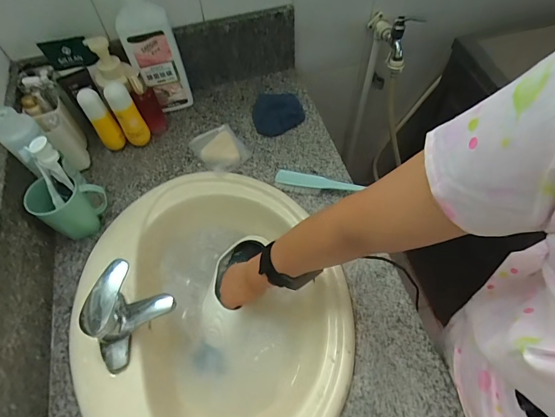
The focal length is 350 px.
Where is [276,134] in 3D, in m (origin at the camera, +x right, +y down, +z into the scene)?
(-0.003, -0.162, 0.768)

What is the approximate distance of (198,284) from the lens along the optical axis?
0.683 m

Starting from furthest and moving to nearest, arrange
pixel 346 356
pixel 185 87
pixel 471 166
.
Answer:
pixel 185 87, pixel 346 356, pixel 471 166

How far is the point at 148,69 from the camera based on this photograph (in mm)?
718

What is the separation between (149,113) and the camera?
2.442ft

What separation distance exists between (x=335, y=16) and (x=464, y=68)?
35.7 centimetres

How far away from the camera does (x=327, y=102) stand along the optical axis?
1.122 m

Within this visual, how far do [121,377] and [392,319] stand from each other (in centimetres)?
43.2

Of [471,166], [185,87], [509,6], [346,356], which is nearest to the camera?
[471,166]

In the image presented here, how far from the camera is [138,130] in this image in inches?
28.63

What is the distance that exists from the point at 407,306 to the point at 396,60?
55.0cm

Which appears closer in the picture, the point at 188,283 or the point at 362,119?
the point at 188,283

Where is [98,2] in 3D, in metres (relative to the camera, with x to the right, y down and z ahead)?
(-0.334, -0.383, 0.657)

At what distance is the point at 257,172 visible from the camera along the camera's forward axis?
728 millimetres

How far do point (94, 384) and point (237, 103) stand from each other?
61.8cm

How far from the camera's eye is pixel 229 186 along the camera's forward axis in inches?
27.53

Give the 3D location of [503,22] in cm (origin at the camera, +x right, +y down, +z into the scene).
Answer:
(66.3, -54.6, 103.4)

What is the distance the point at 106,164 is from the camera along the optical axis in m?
0.754

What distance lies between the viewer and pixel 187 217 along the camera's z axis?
27.32 inches

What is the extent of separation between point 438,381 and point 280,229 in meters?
0.354

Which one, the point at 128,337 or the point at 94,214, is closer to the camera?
the point at 128,337

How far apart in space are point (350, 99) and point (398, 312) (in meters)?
0.731

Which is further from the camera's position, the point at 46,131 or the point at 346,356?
the point at 46,131
